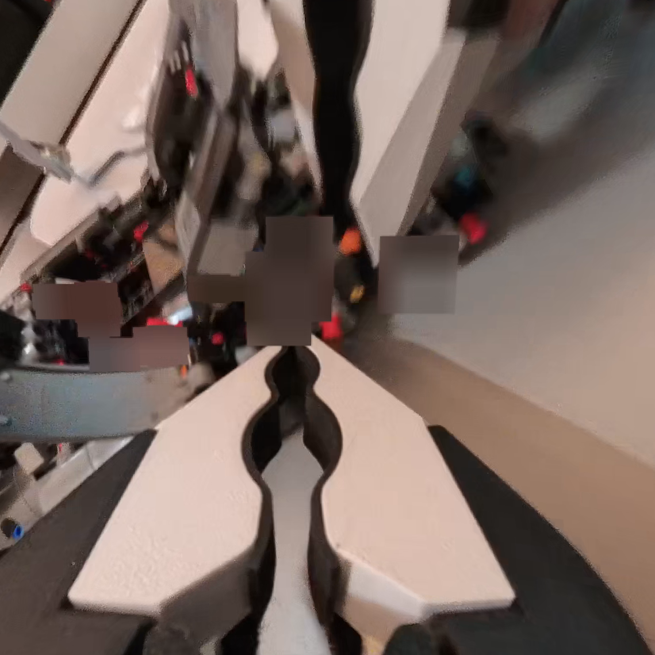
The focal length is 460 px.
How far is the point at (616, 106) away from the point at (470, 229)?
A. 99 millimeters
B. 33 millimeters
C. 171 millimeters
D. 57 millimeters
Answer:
D. 57 millimeters
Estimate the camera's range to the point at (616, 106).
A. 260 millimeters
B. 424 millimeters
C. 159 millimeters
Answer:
C. 159 millimeters
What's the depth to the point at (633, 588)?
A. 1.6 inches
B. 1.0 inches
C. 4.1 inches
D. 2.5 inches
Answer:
C. 4.1 inches
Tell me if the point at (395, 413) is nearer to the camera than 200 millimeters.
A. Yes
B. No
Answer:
A. Yes
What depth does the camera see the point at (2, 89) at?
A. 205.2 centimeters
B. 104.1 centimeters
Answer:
B. 104.1 centimeters
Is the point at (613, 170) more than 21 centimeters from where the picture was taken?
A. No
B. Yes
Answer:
A. No
